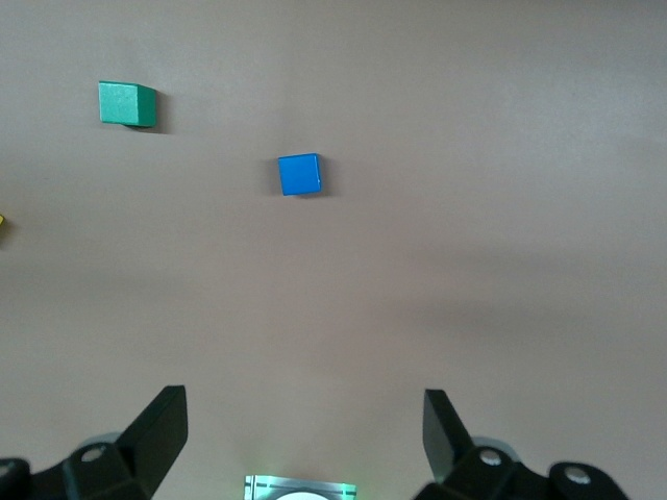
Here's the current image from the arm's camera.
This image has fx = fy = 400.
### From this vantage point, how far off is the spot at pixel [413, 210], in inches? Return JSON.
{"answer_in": 22.8}

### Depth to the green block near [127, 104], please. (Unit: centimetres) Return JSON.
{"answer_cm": 49.7}

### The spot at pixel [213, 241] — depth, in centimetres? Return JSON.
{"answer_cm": 59.2}

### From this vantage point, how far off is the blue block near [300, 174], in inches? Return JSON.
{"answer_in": 20.5}

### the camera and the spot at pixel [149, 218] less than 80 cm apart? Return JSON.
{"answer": true}

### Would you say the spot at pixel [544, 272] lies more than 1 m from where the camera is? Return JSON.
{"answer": false}

